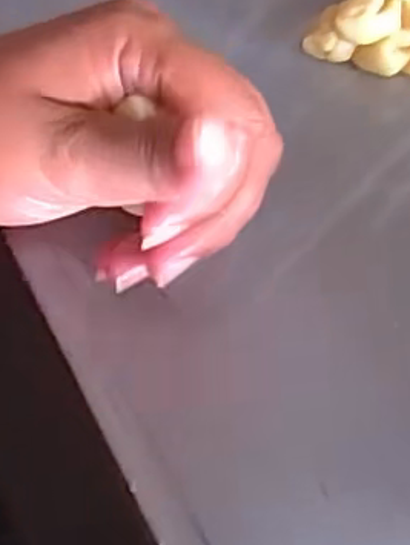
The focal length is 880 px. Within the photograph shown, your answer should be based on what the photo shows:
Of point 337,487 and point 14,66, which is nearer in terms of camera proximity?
point 14,66

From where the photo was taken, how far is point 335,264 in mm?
317

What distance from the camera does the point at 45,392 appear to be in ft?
1.116

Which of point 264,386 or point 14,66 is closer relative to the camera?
point 14,66

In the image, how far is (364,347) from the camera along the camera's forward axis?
307mm

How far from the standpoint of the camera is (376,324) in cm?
30.9

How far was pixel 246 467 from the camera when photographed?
0.293 m

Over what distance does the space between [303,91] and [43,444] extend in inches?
6.38

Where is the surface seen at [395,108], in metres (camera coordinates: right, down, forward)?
(0.074, -0.064, 0.335)

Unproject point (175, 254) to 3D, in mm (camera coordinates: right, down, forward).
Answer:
(-8, -6, 268)

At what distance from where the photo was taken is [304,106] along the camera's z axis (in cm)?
33.8

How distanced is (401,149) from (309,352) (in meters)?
0.085

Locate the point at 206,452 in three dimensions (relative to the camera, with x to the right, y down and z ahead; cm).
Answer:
(0.1, 5.6, 29.5)

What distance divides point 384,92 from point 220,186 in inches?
4.62

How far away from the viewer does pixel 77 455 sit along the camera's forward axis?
34.0 cm

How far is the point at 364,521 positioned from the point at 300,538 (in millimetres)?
21

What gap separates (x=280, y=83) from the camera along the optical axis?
0.341 metres

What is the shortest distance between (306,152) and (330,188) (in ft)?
0.057

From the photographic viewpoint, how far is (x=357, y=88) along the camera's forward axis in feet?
1.116

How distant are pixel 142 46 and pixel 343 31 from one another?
0.102m
